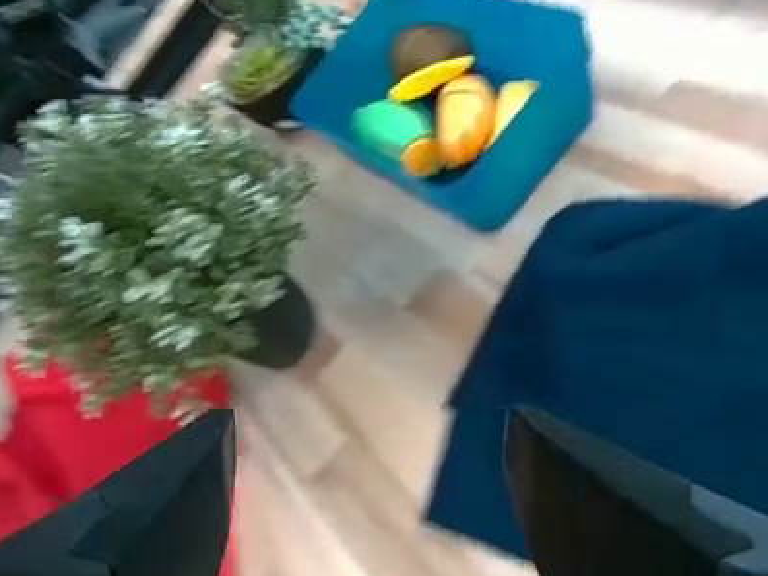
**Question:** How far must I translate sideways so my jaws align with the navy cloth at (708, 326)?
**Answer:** Just about 17.2 centimeters to the right.

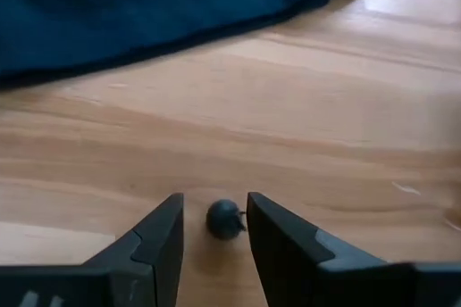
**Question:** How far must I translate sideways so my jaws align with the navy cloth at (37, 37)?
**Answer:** Just about 7.7 centimeters to the left.

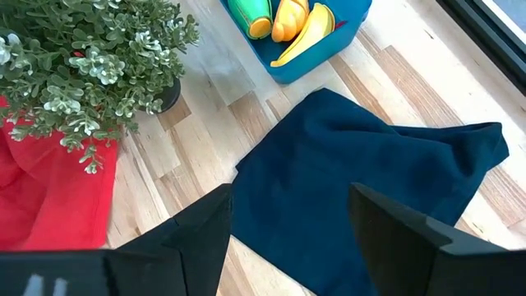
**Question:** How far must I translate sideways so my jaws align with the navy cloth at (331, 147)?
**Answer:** Just about 5.5 centimeters to the right.

